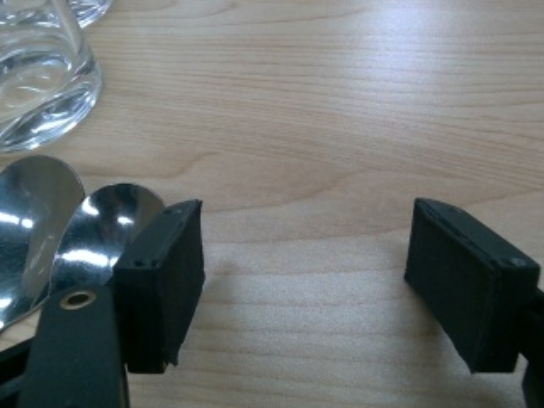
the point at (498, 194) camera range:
11.7 cm
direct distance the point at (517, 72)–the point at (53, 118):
18.5 cm
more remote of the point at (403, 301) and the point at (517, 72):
the point at (517, 72)
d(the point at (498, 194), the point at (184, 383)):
11.0 cm
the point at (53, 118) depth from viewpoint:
14.6 cm
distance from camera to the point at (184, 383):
9.6 cm
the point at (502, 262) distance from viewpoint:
6.3 cm
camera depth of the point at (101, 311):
6.1 cm
